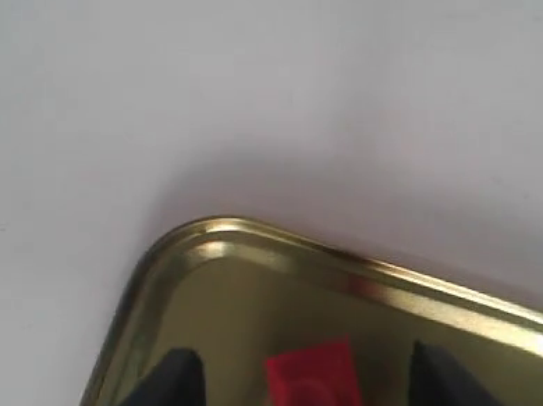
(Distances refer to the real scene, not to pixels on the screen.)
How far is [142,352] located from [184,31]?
9.5 cm

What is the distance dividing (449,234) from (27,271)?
4.65 inches

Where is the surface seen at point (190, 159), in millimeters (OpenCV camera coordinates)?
(-23, -13, 198)

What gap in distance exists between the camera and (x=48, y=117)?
205 mm

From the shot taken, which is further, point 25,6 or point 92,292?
point 25,6

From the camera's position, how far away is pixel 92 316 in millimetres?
191

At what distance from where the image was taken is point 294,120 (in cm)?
19.8

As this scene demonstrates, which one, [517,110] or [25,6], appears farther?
[25,6]

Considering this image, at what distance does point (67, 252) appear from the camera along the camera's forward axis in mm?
195

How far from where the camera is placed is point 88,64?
0.208 m

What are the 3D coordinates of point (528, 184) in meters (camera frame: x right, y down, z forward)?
(0.072, -0.005, 0.190)

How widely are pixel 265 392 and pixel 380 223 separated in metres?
0.056

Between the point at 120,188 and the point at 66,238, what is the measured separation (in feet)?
0.067

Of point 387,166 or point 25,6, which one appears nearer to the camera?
point 387,166

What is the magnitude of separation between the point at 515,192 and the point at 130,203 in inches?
4.28

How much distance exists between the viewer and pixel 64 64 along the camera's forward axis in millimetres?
209

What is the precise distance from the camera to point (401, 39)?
0.203 meters

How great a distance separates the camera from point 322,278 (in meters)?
0.182

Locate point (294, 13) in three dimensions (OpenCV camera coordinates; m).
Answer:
(0.007, -0.057, 0.207)

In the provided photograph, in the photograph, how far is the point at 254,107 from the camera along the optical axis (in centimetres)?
20.0

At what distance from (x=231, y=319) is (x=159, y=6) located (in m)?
0.098
